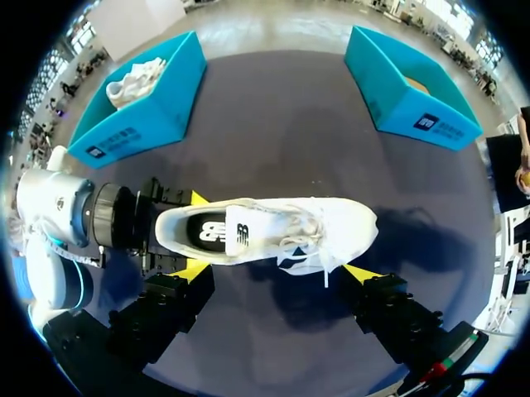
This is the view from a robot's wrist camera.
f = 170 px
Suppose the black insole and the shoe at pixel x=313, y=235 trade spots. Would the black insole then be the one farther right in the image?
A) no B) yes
B
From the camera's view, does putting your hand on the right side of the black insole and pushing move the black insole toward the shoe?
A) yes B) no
B
